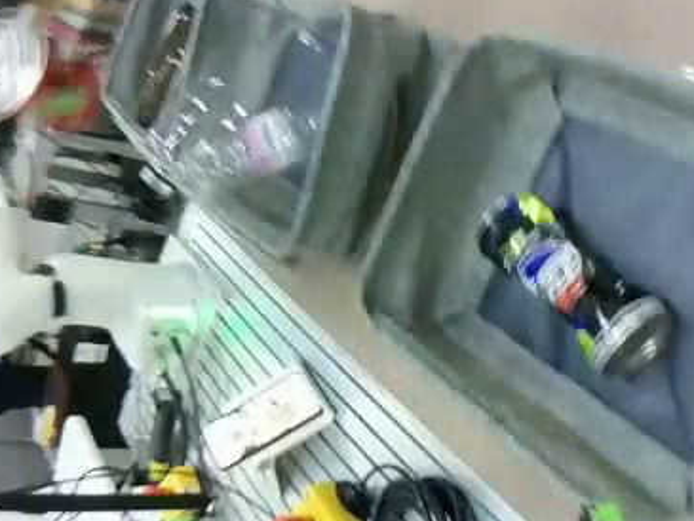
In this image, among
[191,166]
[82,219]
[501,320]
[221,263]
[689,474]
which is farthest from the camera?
[82,219]

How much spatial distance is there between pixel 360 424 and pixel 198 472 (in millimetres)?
381

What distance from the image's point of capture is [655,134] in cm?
39.9

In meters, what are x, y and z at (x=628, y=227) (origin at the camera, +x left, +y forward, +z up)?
(-0.178, 0.411, 0.024)

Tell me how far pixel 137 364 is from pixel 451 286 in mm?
759

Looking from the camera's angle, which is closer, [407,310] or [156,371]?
[407,310]

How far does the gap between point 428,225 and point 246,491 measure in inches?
24.23

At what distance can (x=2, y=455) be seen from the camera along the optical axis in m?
4.233

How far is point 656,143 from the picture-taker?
1.311 ft

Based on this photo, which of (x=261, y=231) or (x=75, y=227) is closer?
(x=261, y=231)

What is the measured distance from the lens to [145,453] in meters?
1.178

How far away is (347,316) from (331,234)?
0.282 feet

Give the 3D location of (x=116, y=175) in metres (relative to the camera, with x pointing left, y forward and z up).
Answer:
(0.897, 2.577, 0.340)

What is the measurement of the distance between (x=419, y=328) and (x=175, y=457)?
0.741 m

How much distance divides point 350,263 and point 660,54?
1.072 ft

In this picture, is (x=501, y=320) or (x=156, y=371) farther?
(x=156, y=371)

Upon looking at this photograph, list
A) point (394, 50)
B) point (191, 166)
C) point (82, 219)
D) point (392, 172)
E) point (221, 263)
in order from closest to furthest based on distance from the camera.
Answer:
point (394, 50), point (392, 172), point (191, 166), point (221, 263), point (82, 219)

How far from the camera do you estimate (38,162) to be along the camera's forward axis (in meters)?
2.379

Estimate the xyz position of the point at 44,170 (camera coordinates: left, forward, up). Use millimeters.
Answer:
(1139, 2417, 357)

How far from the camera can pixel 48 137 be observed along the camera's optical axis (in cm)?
231.5

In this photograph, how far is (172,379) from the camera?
1.113m

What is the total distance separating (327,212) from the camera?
0.561 meters

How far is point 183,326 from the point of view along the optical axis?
110.0cm
